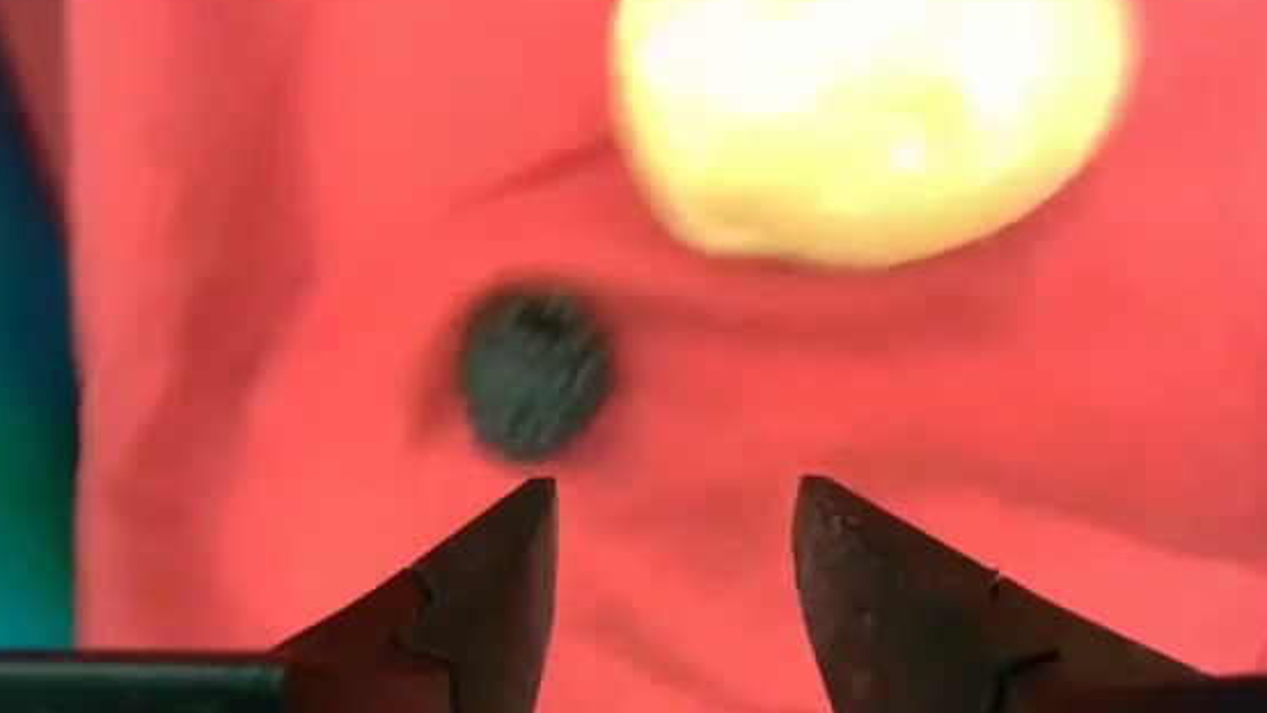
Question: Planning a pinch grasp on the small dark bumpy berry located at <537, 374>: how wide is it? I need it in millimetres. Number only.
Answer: 25

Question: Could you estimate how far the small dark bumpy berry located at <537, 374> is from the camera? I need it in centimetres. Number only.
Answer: 11.8

